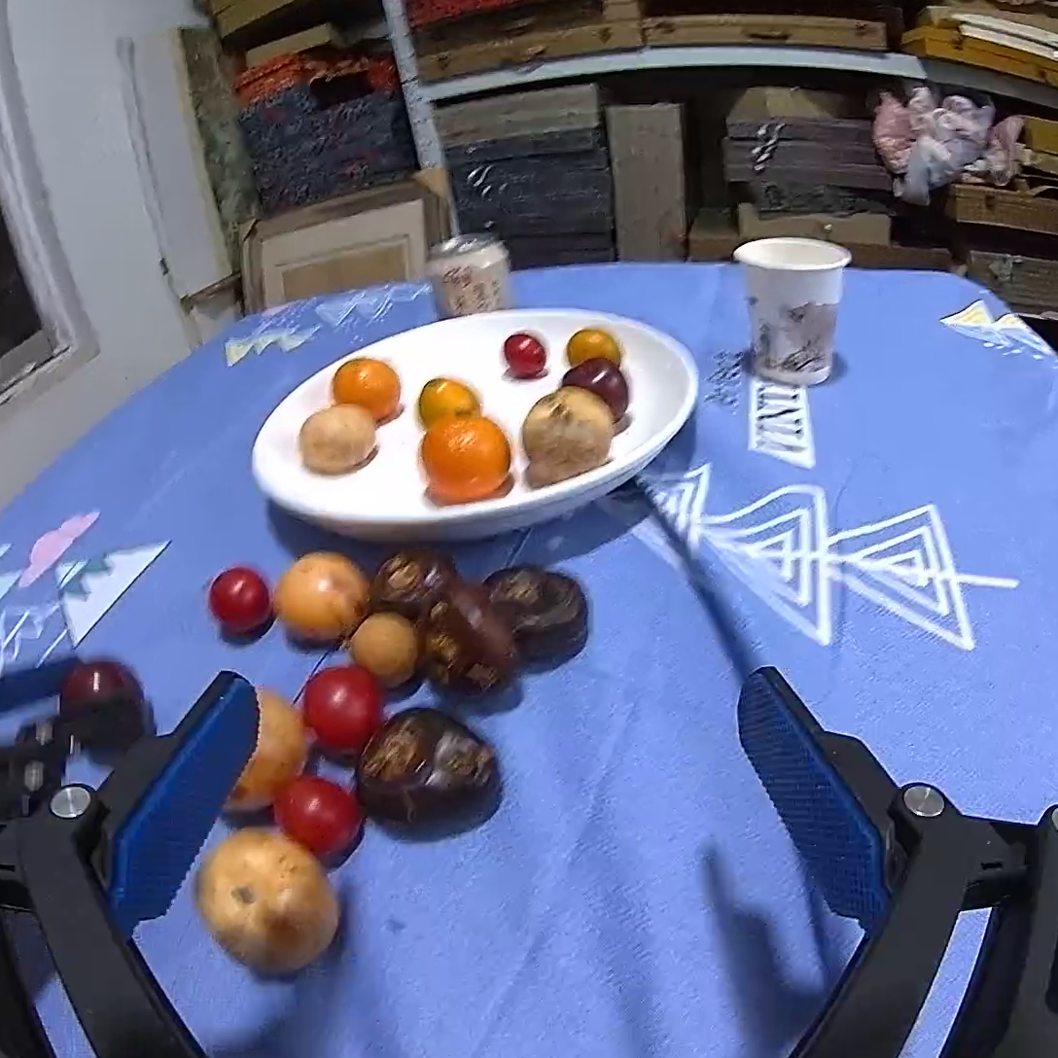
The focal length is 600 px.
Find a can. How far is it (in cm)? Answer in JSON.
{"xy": [467, 266], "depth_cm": 43.0}
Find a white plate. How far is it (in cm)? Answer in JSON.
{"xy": [450, 345], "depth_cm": 43.8}
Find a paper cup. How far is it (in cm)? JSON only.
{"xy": [791, 275], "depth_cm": 30.5}
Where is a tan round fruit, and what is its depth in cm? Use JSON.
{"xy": [262, 895], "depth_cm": 13.0}
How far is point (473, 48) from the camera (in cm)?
106.7
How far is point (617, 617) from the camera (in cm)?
23.2
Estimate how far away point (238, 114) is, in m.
1.39
